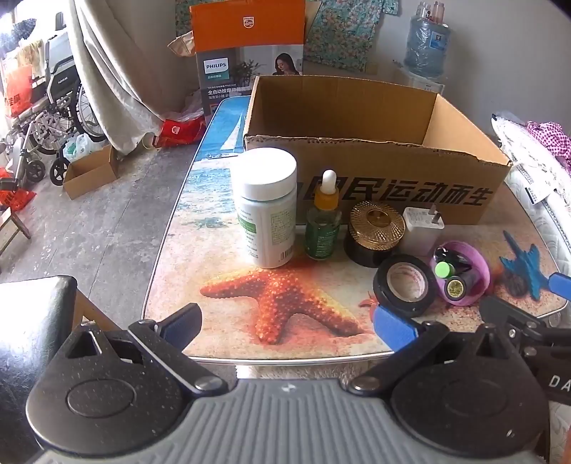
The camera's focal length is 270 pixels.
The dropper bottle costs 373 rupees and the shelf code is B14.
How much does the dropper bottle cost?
The dropper bottle costs 373 rupees.
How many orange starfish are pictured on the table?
There is one orange starfish.
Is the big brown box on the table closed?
No, it's open.
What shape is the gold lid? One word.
Round
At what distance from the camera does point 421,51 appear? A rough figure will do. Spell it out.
one thousand one hundred sixteen millimetres
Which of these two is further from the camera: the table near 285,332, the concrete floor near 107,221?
the concrete floor
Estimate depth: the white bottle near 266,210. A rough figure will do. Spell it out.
two hundred one millimetres
